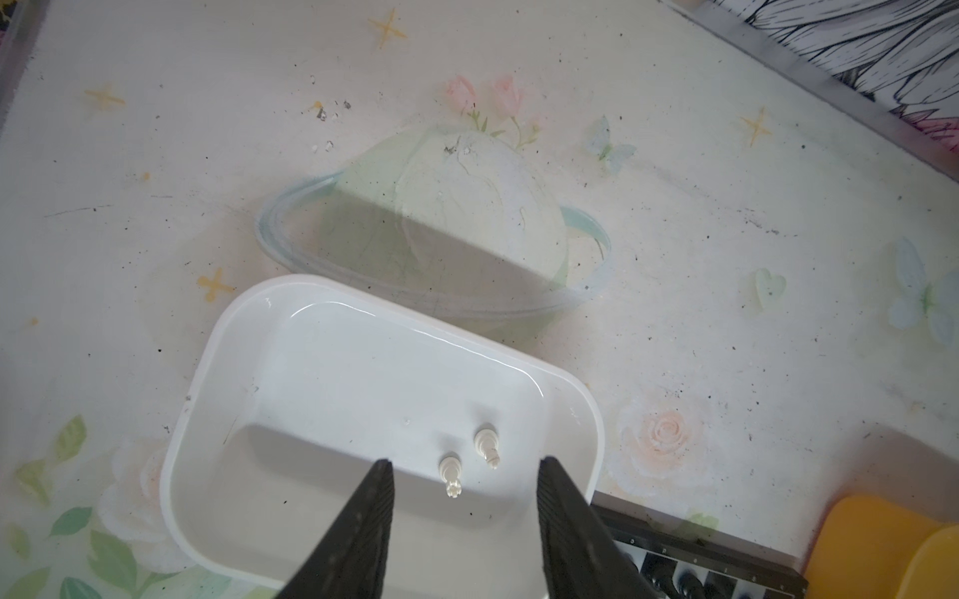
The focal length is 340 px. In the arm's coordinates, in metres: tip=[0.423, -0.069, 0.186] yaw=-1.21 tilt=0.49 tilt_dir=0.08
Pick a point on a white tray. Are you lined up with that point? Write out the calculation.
White tray: pixel (334, 381)
Spot straight below the gripper: (432, 360)
Gap right in the picture ≈ -0.072 m
Gap up in the picture ≈ -0.013 m
Picture right, in the arm's axes = (cos(yaw), sin(yaw)) = (cos(-1.21), sin(-1.21)) = (0.353, -0.936)
Picture up, in the arm's axes = (-sin(yaw), cos(yaw)) = (0.936, 0.353)
Move = gap right × picture right + gap up × picture up = -0.072 × (0.353, -0.936) + (-0.013) × (0.936, 0.353) = (-0.038, 0.063) m
Target = tip + move = (0.423, -0.069) + (-0.038, 0.063) = (0.385, -0.006) m
Distance to move = √((-0.038)² + 0.063²) = 0.074 m
Lined up (within 0.02 m)? 0.074 ≥ 0.02, so no
